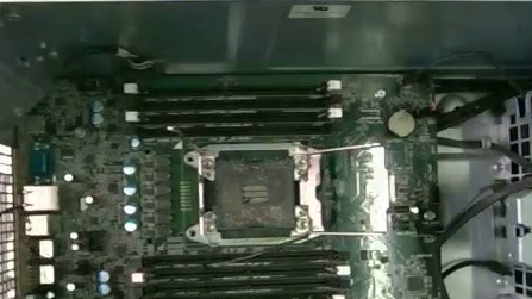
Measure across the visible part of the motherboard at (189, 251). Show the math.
True size ≈ 27.6 cm
Edges: (54, 254), (424, 248)
Apparent size = √((424 - 54)² + (254 - 248)²) = 370 px
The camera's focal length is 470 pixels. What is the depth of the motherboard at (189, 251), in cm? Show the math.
Distance = focal length · true size / apparent size = 470 · 27.6 / 370 = 35.1 cm
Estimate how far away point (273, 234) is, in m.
0.355
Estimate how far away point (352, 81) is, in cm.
36.1
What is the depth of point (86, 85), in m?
0.348
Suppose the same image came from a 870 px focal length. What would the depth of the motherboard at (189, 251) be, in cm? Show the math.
Distance = focal length · true size / apparent size = 870 · 27.6 / 370 = 64.9 cm
